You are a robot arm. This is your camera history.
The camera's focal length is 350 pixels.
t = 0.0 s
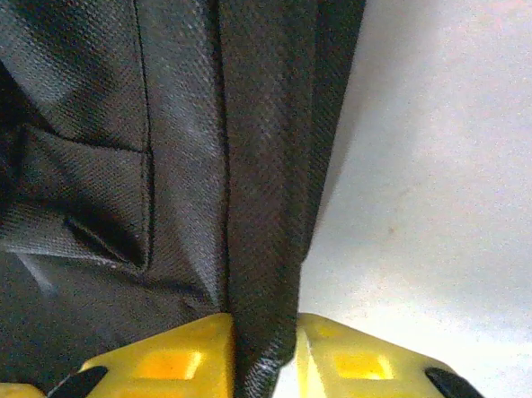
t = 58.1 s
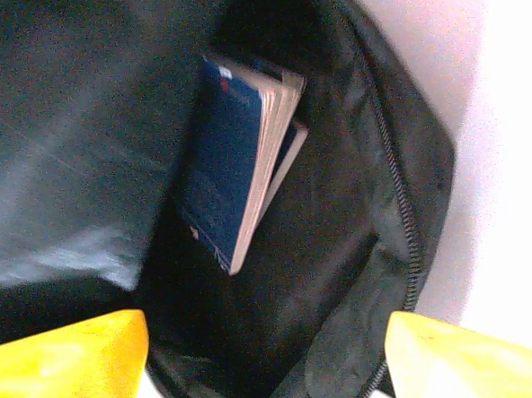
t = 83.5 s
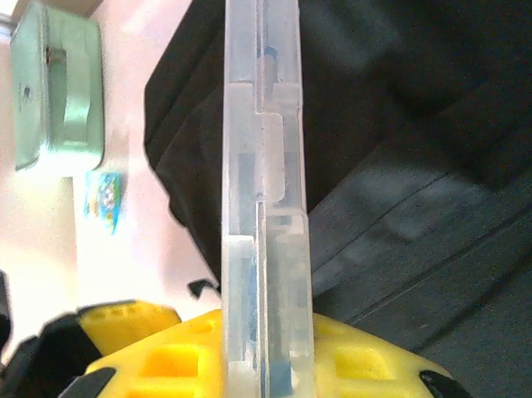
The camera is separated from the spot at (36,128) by 54.2 centimetres.
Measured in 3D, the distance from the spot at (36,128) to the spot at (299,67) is 59.6 centimetres.
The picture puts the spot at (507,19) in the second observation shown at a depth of 15.8 centimetres.
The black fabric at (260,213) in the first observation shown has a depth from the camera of 8.0 centimetres.
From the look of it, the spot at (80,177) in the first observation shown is 12.5 centimetres from the camera.
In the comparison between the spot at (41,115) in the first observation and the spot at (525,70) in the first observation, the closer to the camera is the spot at (525,70) in the first observation.
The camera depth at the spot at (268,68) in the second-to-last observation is 21.0 centimetres.
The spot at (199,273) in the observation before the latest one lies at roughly 27.1 centimetres from the camera.
